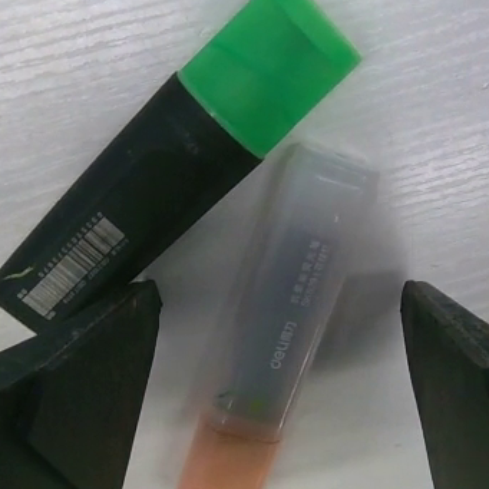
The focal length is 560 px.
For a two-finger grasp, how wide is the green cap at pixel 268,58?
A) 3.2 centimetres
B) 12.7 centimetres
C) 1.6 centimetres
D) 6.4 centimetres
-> A)
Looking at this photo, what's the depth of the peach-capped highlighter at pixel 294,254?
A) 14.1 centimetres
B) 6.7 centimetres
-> A)
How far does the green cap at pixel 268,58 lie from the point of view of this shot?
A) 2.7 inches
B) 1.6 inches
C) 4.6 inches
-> C)
